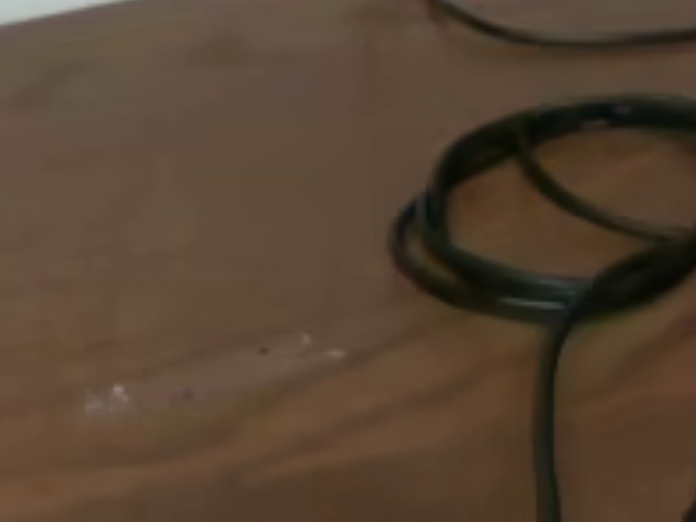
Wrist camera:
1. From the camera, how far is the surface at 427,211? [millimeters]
~419 millimeters
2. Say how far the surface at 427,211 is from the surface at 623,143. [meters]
~0.086 meters
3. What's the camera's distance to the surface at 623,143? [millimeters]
~458 millimeters
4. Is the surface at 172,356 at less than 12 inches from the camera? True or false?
false
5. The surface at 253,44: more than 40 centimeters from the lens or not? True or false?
true
